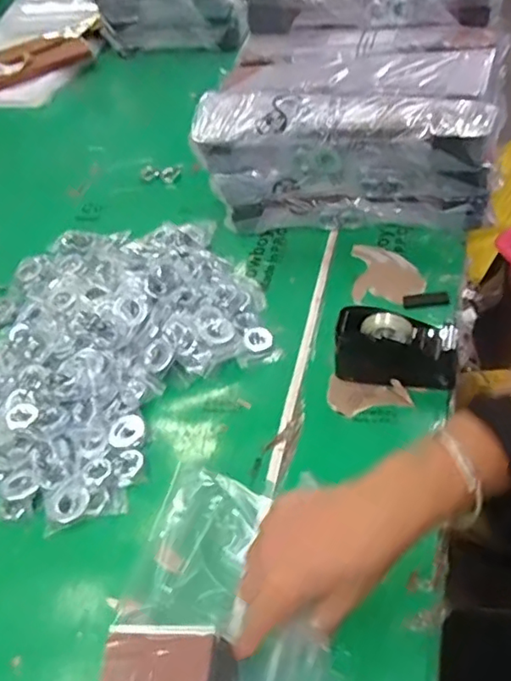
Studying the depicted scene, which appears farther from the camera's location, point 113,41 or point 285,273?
point 113,41

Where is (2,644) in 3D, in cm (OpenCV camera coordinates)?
(-20.3, 24.8, 49.0)

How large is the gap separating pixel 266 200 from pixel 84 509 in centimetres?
38.5

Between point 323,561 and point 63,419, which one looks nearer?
point 323,561

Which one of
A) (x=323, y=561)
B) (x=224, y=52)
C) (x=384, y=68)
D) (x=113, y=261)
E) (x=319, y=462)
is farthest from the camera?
(x=224, y=52)

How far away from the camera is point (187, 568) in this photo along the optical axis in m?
0.469

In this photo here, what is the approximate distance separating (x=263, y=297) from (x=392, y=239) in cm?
17.1

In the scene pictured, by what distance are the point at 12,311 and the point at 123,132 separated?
0.359 m

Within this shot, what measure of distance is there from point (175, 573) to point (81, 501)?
121mm

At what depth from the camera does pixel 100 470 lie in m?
0.552

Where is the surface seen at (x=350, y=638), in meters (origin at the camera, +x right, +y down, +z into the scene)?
(0.070, 0.221, 0.416)

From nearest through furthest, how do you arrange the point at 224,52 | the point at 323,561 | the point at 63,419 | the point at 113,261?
the point at 323,561
the point at 63,419
the point at 113,261
the point at 224,52

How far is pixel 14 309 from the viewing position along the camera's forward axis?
2.393 ft

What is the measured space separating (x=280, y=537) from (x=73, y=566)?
230 millimetres

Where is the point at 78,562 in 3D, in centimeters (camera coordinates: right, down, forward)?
(-15.1, 19.4, 51.7)

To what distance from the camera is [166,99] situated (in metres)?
0.962

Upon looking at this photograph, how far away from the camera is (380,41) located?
0.675 m

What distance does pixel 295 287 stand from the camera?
664mm

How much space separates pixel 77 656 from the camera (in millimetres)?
469

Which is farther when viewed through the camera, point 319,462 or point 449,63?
point 449,63

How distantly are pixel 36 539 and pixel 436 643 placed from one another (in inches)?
13.84

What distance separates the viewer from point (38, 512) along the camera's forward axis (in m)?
0.549

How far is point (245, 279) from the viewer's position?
0.672m
